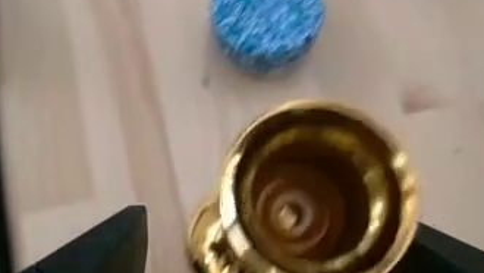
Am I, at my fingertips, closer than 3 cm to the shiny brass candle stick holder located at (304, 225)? Yes.
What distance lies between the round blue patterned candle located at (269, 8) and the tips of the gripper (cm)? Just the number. 17.4
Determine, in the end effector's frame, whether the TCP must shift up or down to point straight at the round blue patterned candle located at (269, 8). up
